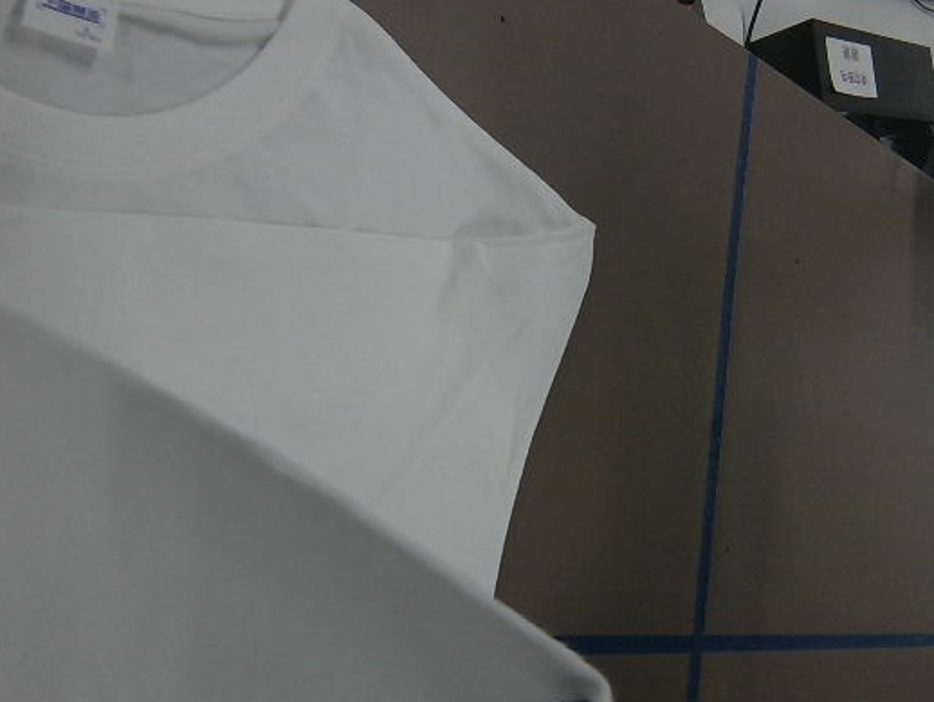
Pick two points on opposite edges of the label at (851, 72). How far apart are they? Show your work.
Actual size ≈ 5.3 cm
Endpoints: (848, 41), (855, 97)
Size in the image = √((855 - 848)² + (97 - 41)²) = 56 px
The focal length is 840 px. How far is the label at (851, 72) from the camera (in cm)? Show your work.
Depth = focal length · actual size / size in the image = 840 · 5.3 / 56 = 79.5 cm
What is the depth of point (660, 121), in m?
0.54
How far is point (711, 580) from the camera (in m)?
0.53
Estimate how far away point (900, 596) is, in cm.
67.3
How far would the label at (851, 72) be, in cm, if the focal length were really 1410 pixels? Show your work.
Depth = focal length · actual size / size in the image = 1410 · 5.3 / 56 = 133.4 cm
